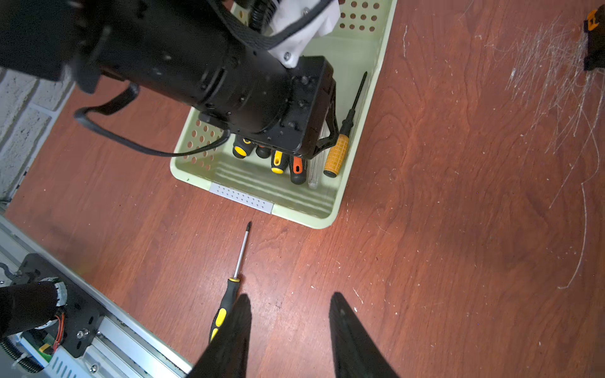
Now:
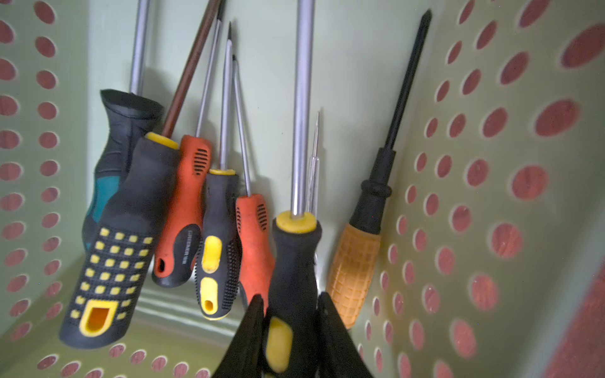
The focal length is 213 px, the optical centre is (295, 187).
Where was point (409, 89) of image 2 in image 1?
[361, 91]
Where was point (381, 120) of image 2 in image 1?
[351, 101]
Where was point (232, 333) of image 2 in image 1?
[279, 191]
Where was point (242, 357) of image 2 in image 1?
on the gripper
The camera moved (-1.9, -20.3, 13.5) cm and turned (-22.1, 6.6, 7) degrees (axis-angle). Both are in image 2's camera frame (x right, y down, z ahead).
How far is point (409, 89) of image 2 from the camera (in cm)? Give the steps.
Same point in image 1: (361, 91)
Lens distortion: small, but non-square pixels can throw off triangulation
Estimated depth ≈ 11.3 cm
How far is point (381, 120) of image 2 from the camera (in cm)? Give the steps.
Same point in image 1: (351, 101)
Lens distortion: small, but non-square pixels can throw off triangulation
Estimated depth ≈ 11.9 cm
